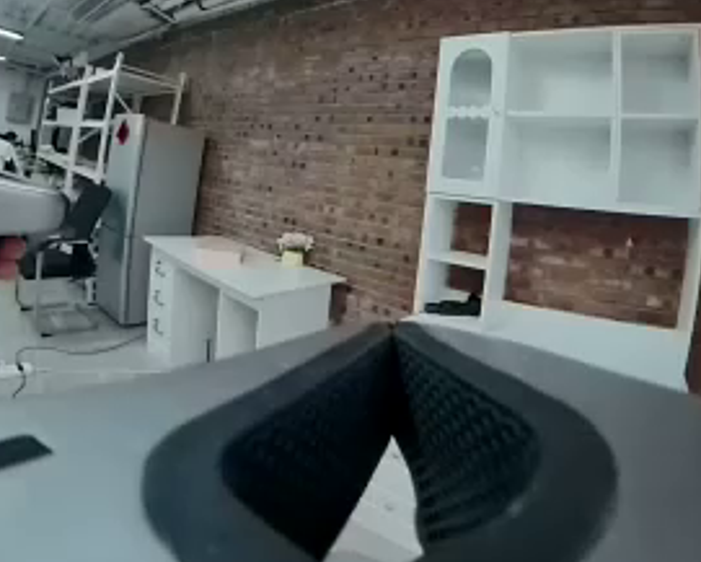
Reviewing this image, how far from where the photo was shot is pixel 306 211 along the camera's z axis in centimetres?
232.6

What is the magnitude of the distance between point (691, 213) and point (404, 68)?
1500 mm

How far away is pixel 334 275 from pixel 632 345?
4.861 ft

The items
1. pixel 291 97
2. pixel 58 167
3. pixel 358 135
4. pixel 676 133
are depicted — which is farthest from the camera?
pixel 58 167

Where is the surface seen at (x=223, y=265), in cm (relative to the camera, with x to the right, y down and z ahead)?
(-67.4, -6.2, 210.6)

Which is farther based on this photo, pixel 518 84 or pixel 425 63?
pixel 425 63

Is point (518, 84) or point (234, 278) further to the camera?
point (234, 278)

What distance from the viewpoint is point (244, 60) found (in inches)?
100.72

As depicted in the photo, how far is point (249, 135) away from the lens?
8.479 feet

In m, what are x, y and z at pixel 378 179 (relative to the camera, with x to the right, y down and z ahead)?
(0.145, -0.518, 1.986)

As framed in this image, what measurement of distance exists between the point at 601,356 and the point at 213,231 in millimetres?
2607

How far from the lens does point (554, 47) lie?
1.16m

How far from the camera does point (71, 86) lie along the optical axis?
10.923 feet

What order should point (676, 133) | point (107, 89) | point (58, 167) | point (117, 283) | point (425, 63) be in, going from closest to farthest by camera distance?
point (676, 133) < point (425, 63) < point (117, 283) < point (107, 89) < point (58, 167)

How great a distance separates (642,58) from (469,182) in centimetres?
86.3

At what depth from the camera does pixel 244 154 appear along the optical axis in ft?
8.62

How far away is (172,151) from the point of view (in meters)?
2.65

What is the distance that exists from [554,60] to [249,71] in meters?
2.15

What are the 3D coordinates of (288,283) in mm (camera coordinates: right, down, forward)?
(-304, 18, 1974)

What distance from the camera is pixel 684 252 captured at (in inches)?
47.36

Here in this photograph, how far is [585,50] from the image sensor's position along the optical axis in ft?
3.68

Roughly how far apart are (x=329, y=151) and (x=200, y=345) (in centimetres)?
143.4

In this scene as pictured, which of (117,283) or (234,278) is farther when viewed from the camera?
(117,283)
